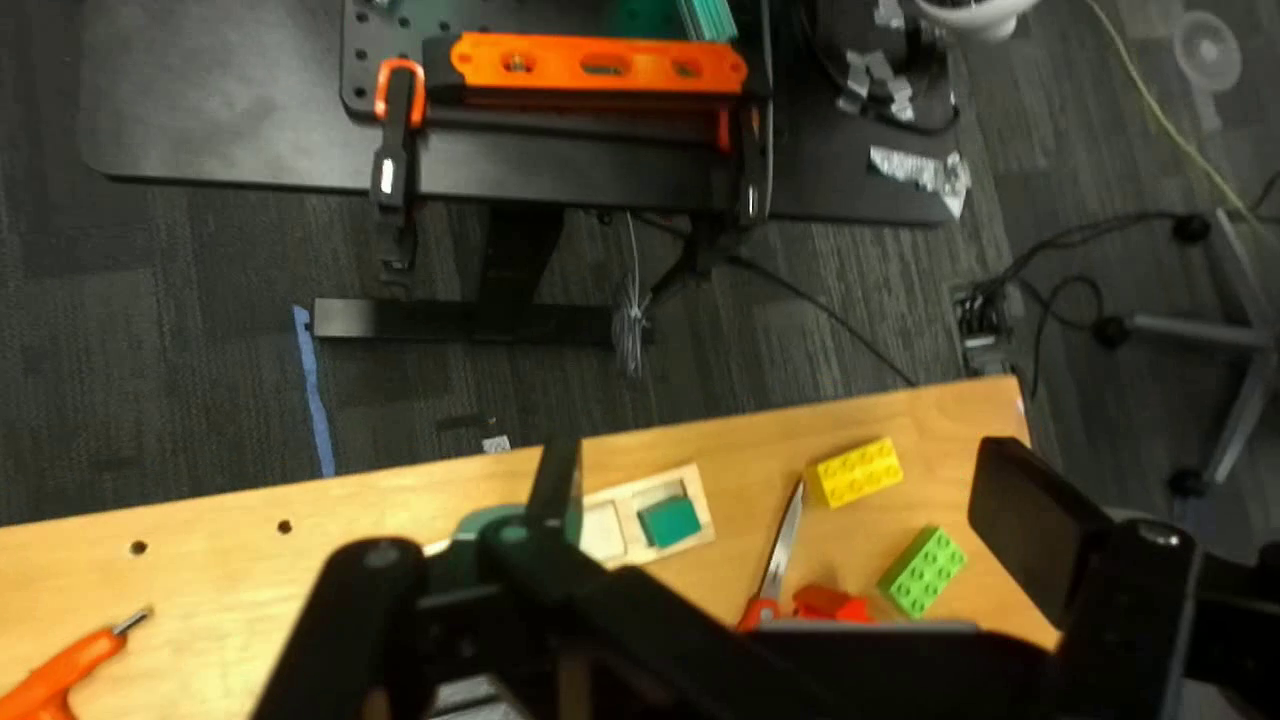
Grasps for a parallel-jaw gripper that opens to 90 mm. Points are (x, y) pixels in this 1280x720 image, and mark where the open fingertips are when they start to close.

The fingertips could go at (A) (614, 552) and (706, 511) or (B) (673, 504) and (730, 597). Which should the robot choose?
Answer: A

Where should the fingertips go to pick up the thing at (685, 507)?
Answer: [[648, 488], [678, 567]]

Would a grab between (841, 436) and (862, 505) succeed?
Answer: Yes

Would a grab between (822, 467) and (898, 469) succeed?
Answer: No

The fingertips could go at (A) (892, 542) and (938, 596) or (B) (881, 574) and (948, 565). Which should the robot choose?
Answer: A

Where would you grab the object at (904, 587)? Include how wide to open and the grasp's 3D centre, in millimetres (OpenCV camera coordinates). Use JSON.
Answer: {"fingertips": [[888, 537], [940, 603]], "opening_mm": 67, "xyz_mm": [202, 154, 546]}

